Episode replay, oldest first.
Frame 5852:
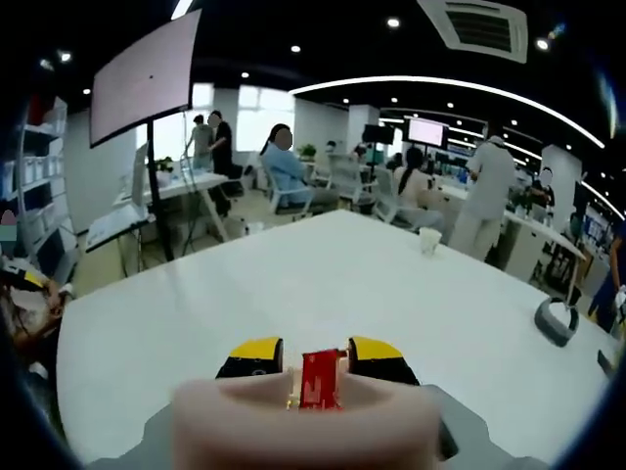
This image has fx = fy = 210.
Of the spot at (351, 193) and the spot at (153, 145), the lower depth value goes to the spot at (153, 145).
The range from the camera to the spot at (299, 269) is 51 cm.
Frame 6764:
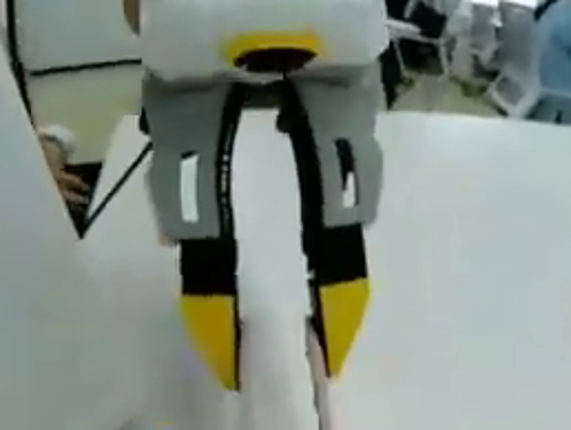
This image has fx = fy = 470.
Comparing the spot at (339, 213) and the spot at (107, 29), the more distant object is the spot at (107, 29).
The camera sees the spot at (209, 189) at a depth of 17 cm.
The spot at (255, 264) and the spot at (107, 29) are 441 cm apart.
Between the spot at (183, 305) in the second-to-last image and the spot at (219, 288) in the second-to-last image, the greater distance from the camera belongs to the spot at (219, 288) in the second-to-last image.
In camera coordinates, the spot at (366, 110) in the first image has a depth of 476 cm.
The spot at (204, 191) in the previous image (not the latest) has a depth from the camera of 175 cm.
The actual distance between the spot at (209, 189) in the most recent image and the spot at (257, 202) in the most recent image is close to 27 cm.
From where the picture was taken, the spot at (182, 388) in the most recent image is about 24 cm away.
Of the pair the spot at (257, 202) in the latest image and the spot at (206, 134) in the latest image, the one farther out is the spot at (257, 202) in the latest image.
